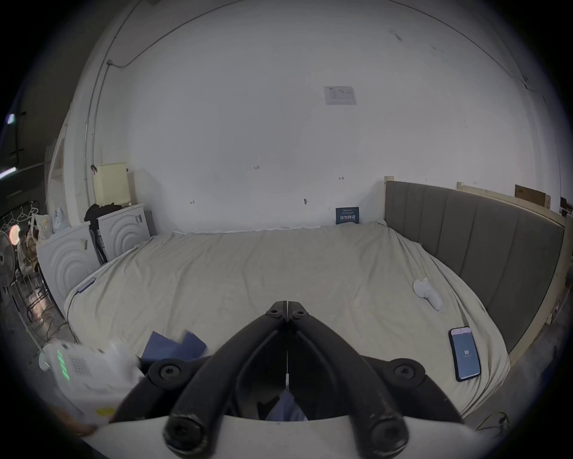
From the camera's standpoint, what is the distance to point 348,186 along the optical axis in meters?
1.164

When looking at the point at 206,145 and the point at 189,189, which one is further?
the point at 189,189

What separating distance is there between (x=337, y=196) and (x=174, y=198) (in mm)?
1454

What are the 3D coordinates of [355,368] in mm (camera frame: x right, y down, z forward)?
(25, 51, 45)

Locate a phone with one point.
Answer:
(464,357)

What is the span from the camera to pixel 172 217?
1435mm

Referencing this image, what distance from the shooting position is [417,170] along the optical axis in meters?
1.036

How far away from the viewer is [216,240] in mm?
1079

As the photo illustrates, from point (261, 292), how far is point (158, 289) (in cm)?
44.5

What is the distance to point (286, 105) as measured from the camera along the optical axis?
103.3 cm

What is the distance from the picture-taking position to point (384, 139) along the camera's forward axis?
1.017m

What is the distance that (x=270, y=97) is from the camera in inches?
40.21

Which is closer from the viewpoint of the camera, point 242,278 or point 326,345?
point 326,345

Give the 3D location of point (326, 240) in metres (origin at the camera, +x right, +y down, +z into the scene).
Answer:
(0.216, 0.058, 0.913)

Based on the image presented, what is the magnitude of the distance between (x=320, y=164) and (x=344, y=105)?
504 millimetres

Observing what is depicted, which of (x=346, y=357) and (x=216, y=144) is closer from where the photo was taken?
(x=346, y=357)

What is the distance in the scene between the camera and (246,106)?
1.060m

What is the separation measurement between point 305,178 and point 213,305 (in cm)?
100.8
